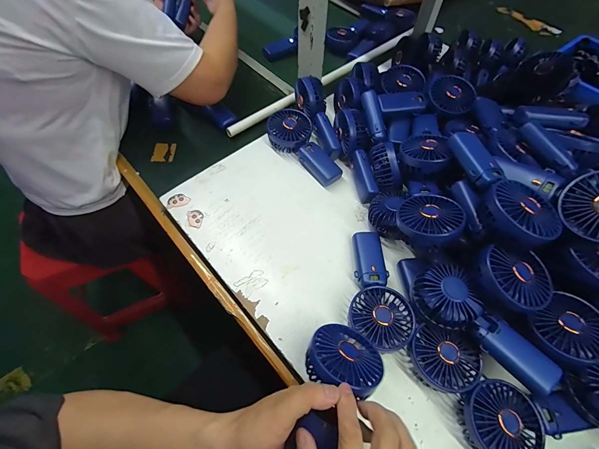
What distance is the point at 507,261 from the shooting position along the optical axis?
361 millimetres

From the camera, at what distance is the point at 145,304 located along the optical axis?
108.4 centimetres

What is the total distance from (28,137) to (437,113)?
735mm

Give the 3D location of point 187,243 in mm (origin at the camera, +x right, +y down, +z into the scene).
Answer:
(-199, 33, 525)

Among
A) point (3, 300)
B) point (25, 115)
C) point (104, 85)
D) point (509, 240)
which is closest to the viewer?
point (509, 240)

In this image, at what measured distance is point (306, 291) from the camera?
462 mm

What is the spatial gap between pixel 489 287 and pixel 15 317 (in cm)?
170.9

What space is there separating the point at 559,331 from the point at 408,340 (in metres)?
0.172

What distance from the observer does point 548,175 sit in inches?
15.27

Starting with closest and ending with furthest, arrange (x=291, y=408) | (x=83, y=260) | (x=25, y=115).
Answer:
(x=291, y=408)
(x=25, y=115)
(x=83, y=260)

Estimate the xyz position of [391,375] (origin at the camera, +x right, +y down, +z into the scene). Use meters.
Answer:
(0.127, 0.207, 0.407)

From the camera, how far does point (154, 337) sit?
42.94 inches

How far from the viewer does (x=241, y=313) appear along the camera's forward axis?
0.454 m

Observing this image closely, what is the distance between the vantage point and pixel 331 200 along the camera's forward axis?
544 millimetres

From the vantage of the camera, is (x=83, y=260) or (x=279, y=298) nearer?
(x=279, y=298)

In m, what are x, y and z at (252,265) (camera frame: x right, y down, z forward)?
(-0.076, 0.065, 0.477)

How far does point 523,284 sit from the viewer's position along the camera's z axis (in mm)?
349

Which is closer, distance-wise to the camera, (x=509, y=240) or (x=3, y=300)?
(x=509, y=240)

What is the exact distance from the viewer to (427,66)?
2.287ft

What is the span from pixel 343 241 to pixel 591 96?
68.7 centimetres

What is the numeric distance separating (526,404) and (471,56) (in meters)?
0.708

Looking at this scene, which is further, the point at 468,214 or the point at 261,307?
the point at 261,307

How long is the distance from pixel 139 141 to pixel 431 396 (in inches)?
28.12
